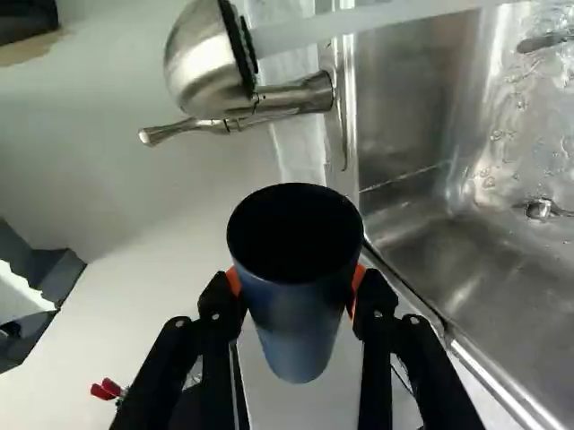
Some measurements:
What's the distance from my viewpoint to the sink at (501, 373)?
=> 22.8 centimeters.
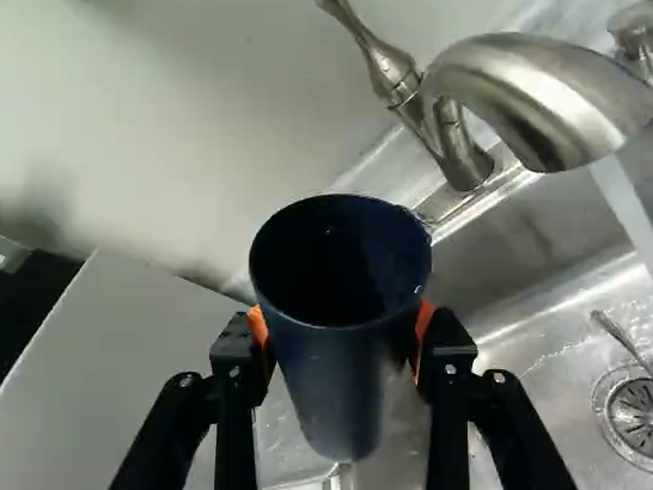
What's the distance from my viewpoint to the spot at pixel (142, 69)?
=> 37.0 centimeters.
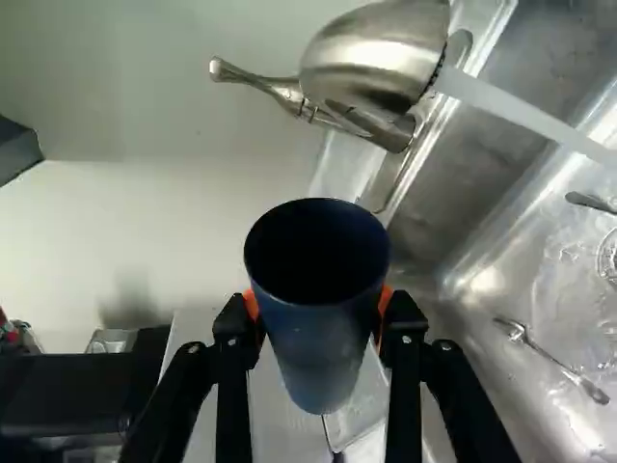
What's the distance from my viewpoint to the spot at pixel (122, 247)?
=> 47.1 centimeters.
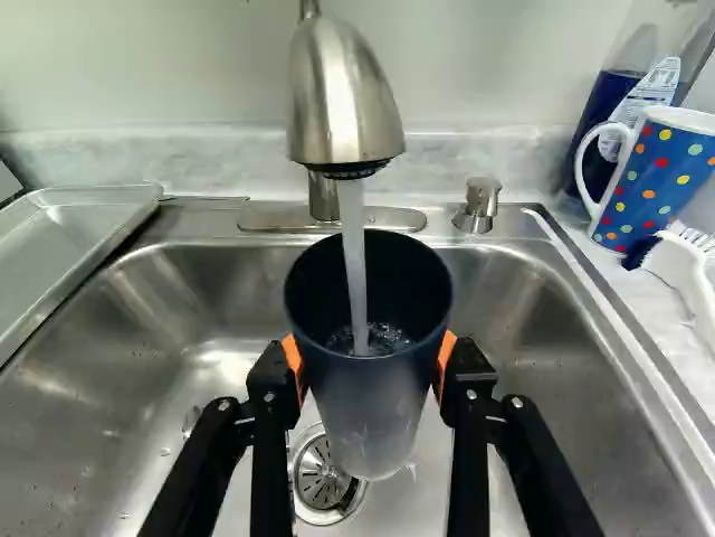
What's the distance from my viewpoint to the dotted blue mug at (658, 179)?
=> 25.7 centimeters.
